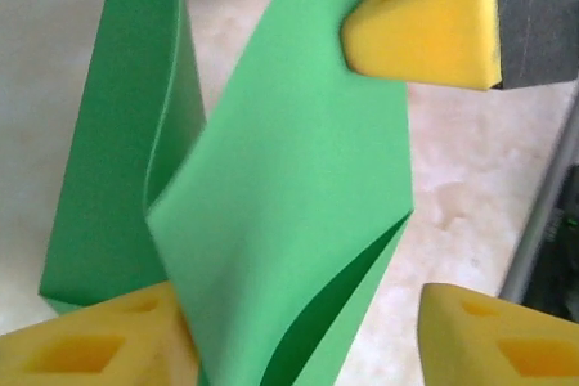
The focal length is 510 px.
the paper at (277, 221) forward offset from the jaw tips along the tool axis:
2 centimeters
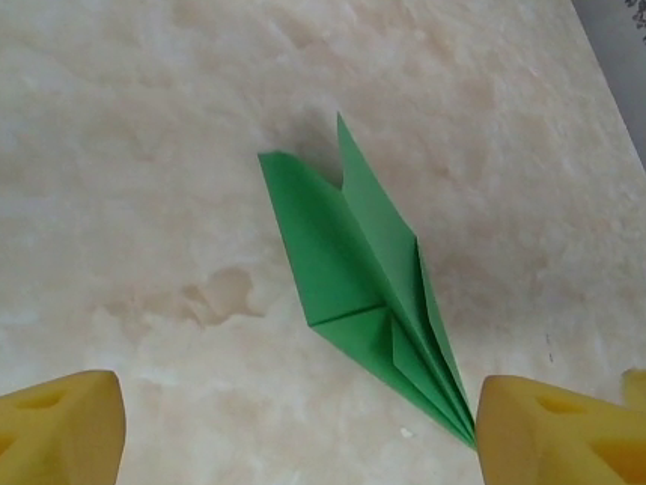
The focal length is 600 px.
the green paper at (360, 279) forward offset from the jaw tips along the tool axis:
21 centimeters
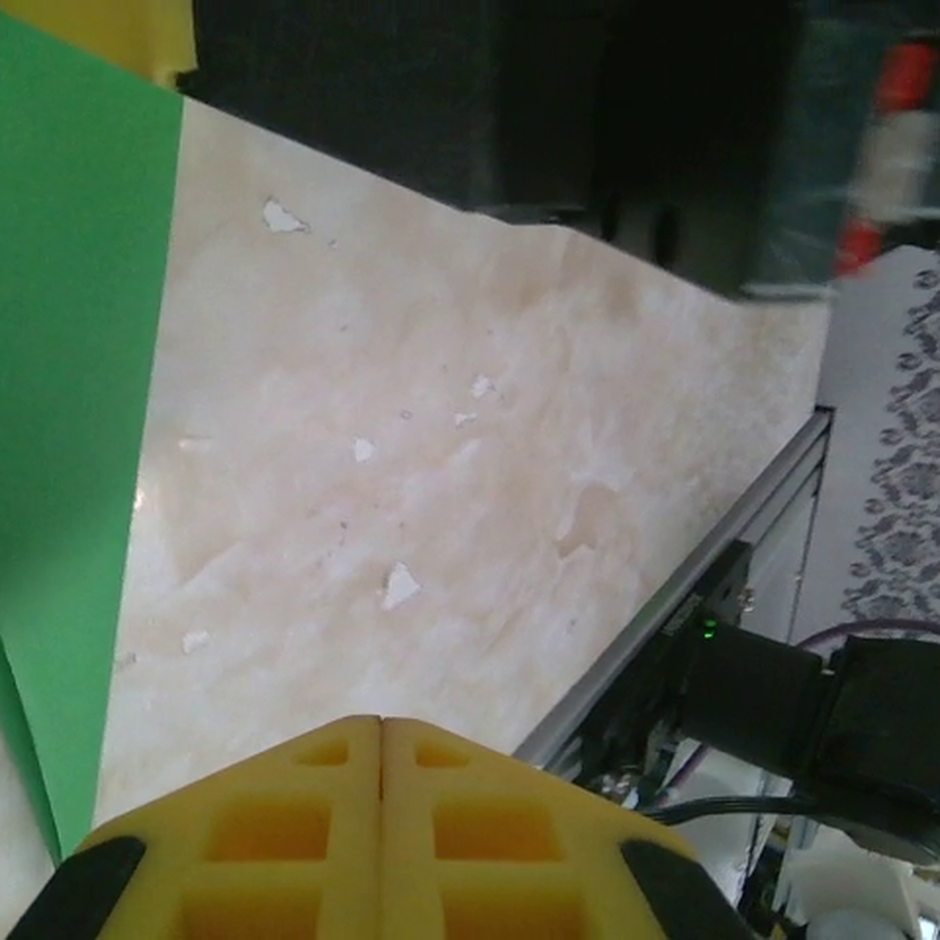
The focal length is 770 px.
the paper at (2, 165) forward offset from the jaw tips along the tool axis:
4 centimeters
